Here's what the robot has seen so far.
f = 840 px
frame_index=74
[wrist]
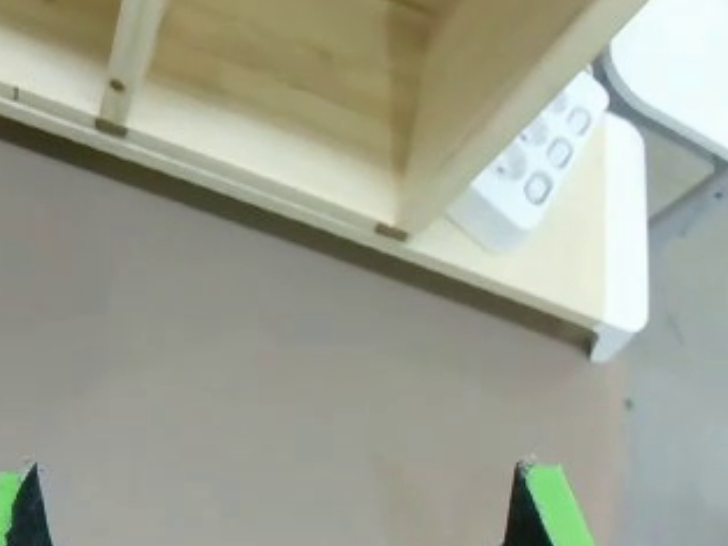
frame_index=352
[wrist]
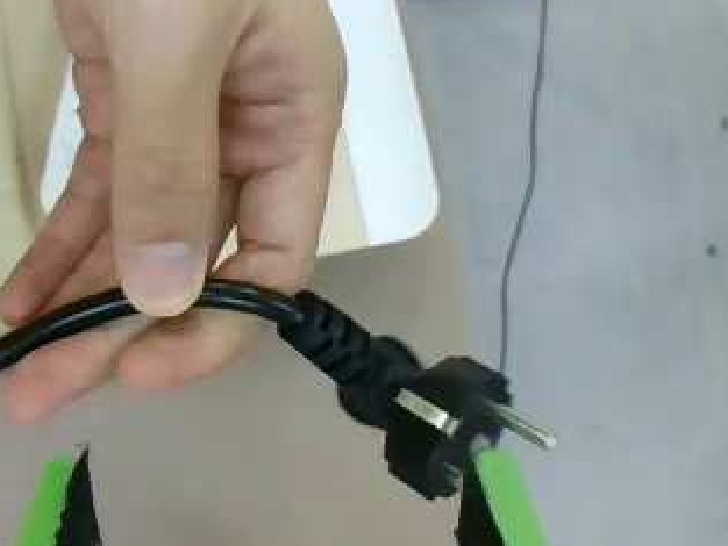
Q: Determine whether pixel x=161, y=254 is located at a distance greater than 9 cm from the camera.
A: yes
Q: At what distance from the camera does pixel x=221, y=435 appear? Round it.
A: 46 cm
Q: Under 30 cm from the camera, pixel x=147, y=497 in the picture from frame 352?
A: no
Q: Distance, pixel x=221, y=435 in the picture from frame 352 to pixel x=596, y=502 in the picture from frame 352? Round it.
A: 120 cm
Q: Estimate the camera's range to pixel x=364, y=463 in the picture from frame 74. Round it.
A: 54 cm
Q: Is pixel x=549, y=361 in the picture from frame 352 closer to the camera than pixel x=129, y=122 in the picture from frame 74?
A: no
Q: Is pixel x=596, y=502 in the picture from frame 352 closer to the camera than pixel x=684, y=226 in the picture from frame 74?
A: no
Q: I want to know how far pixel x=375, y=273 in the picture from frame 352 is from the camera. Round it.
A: 47 cm
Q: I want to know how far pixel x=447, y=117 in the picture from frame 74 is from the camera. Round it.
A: 51 cm
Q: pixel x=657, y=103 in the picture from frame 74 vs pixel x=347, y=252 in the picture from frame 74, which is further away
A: pixel x=657, y=103 in the picture from frame 74
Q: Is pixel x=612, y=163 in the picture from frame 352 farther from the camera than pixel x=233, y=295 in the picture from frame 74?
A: yes
